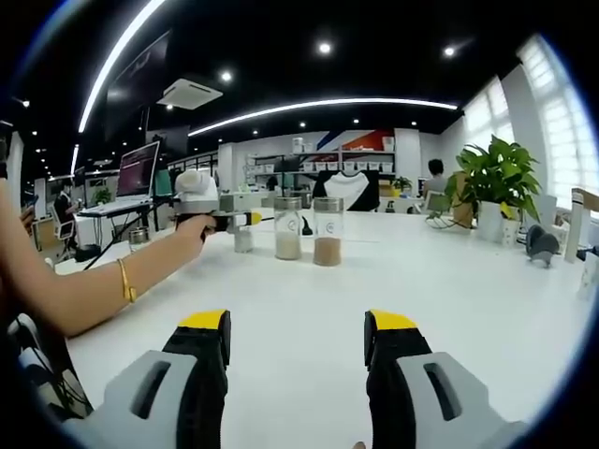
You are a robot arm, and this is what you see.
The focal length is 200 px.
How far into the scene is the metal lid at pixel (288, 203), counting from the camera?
37 cm
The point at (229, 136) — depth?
508 cm
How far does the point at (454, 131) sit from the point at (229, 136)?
590 cm
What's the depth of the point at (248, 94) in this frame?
328 cm
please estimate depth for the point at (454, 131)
306 cm
